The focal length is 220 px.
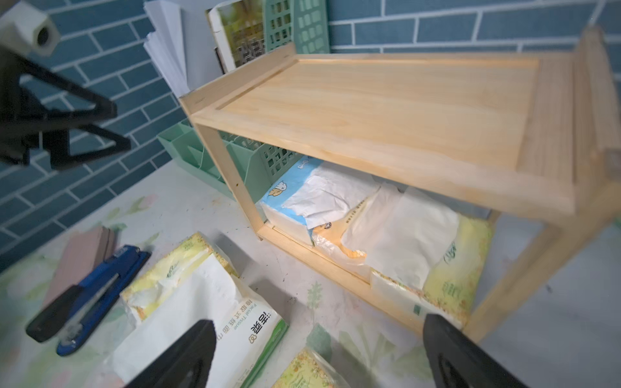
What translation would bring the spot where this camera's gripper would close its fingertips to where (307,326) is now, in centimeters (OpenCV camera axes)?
(-0.9, 10.1, 18.7)

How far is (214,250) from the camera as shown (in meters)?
0.340

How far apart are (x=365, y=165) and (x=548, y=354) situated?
28.0 centimetres

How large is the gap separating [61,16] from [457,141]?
2.583ft

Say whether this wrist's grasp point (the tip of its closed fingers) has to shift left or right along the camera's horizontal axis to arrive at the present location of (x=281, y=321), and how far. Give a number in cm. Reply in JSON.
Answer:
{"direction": "left", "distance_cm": 3.9}

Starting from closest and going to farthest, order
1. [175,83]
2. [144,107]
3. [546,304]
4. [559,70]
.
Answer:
[559,70] < [546,304] < [175,83] < [144,107]

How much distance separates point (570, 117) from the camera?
13.1 centimetres

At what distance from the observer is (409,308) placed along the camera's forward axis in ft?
0.756

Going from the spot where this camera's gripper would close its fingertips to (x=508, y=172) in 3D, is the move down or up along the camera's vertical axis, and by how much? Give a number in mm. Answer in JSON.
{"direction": "up", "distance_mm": 64}

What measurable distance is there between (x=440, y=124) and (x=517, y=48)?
0.320 meters

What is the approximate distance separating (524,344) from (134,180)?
89.7 centimetres

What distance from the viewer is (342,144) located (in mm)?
151

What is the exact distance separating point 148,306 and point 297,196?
24.3 centimetres

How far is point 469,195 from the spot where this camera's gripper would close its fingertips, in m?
0.096

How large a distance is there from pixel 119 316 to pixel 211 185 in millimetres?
281

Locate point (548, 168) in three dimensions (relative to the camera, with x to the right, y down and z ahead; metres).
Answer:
(0.117, -0.015, 0.108)

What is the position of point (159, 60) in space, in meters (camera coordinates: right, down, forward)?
(-0.353, -0.299, 0.497)

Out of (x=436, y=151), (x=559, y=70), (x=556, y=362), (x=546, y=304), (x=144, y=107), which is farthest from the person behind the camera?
(x=144, y=107)

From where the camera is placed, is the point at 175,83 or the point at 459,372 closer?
the point at 459,372

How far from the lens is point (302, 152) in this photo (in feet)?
0.539

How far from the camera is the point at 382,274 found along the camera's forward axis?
0.235 meters

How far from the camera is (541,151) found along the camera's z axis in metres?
0.117

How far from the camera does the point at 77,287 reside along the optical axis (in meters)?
0.322

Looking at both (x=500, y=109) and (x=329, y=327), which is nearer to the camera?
(x=500, y=109)

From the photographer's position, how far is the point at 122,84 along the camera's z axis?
57.2cm

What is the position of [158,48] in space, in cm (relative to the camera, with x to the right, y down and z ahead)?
(-34.7, -31.5, 48.4)

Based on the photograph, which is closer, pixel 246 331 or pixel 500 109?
pixel 500 109
